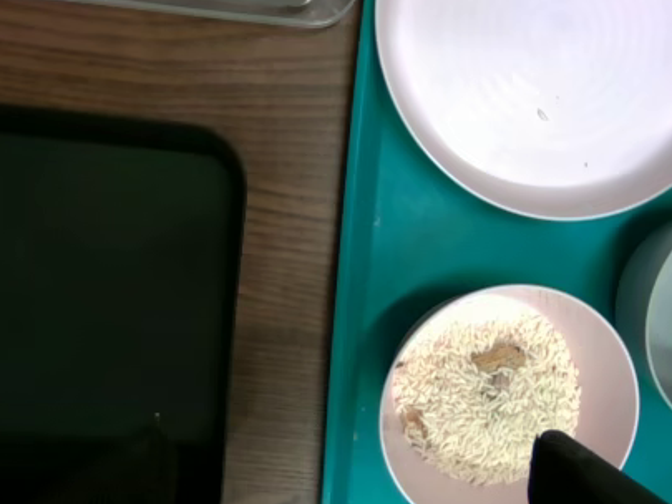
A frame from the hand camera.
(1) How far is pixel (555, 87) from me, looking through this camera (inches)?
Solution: 10.5 in.
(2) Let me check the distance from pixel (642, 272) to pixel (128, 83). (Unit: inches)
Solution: 10.2 in.
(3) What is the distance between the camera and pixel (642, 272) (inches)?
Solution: 9.7 in.
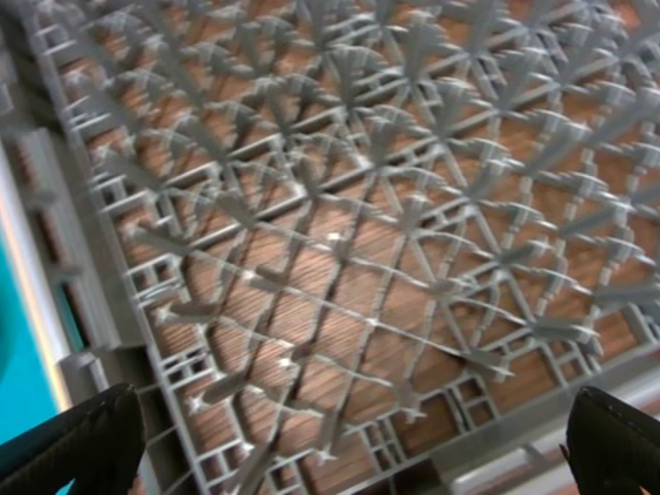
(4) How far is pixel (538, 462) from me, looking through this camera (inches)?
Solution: 9.6 in.
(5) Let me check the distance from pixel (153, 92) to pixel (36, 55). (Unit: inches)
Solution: 3.9 in.
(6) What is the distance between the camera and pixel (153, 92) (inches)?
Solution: 14.0 in.
